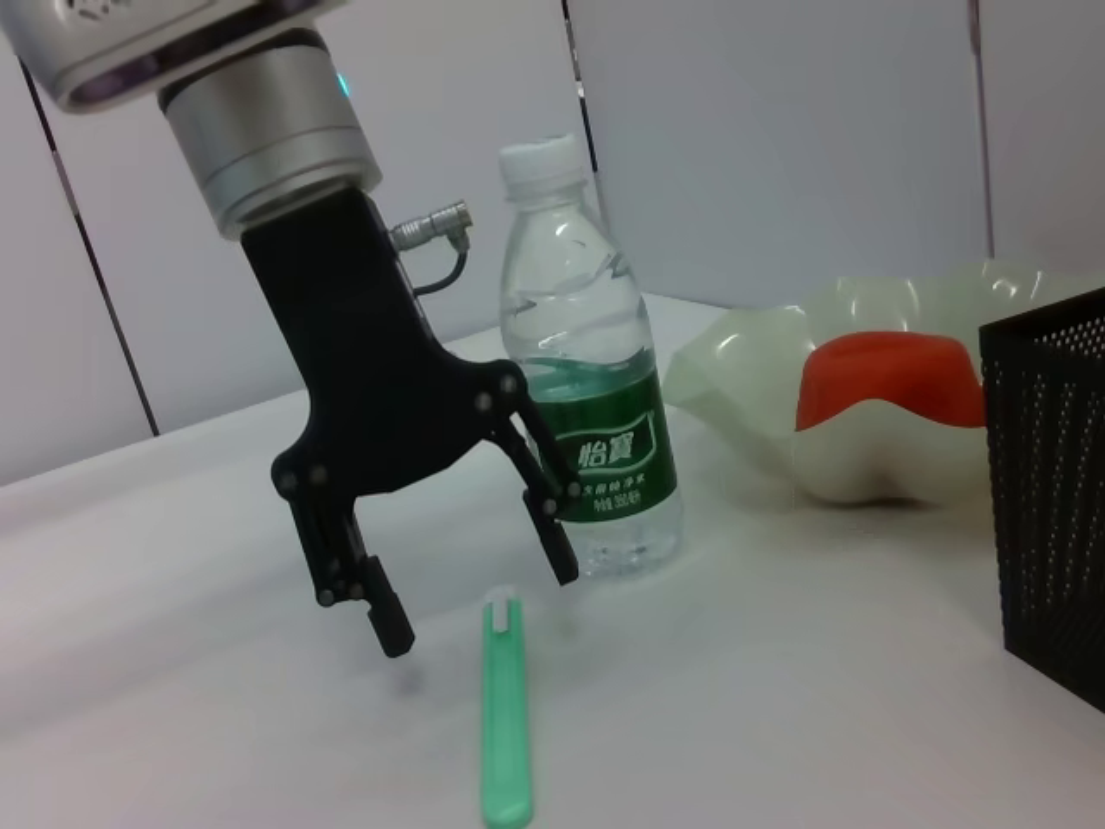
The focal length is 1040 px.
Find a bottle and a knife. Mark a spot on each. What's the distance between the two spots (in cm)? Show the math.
Bottle: at (589, 396), depth ≈ 40.7 cm
Knife: at (501, 717), depth ≈ 34.8 cm
Offset across the image ≈ 11.2 cm
Depth offset = 40.7 − 34.8 = 5.9 cm
Distance = √(offset across the image² + depth offset²) = √(11.2² + 5.9²) = 12.7 cm
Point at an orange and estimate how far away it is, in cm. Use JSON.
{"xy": [890, 380], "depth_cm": 42.2}
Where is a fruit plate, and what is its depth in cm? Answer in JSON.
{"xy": [758, 373], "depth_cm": 55.8}
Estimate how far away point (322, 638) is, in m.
0.44
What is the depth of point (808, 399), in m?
0.45
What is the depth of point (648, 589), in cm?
42.2
